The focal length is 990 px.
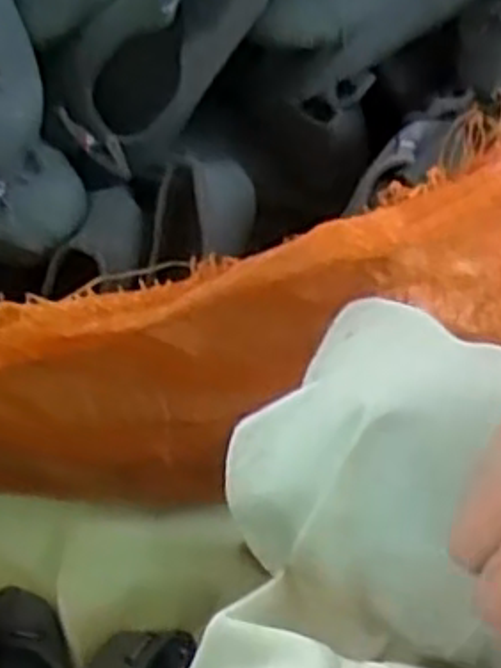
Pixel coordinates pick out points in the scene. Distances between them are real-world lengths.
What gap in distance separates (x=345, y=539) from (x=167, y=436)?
0.976 ft

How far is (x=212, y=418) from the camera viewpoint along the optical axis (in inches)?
26.88

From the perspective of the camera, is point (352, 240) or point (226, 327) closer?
point (352, 240)

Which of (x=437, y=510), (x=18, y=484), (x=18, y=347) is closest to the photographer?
(x=437, y=510)

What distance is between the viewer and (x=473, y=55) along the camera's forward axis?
77.7cm

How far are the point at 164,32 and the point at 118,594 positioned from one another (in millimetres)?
434

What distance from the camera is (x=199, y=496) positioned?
0.751 meters

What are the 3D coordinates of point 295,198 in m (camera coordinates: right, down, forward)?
(0.039, -0.111, 0.847)

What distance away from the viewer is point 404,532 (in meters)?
0.398

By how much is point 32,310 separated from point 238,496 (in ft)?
0.661

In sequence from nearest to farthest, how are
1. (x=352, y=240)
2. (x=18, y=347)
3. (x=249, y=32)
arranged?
(x=352, y=240), (x=18, y=347), (x=249, y=32)

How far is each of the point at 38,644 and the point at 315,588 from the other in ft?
1.165

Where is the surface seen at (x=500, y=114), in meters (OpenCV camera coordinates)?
(0.145, -0.126, 0.588)

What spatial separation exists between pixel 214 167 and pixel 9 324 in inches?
9.38

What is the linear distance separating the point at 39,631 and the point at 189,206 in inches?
13.53

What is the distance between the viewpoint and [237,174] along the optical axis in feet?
2.612

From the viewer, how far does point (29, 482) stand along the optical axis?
31.28 inches

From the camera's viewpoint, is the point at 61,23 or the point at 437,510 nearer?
the point at 437,510

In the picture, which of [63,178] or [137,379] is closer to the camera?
[137,379]

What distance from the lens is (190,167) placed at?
0.762m

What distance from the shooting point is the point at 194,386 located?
66.3cm

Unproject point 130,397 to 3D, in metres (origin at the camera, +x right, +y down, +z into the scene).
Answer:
(-0.080, 0.043, 0.670)

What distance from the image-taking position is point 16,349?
61.8cm
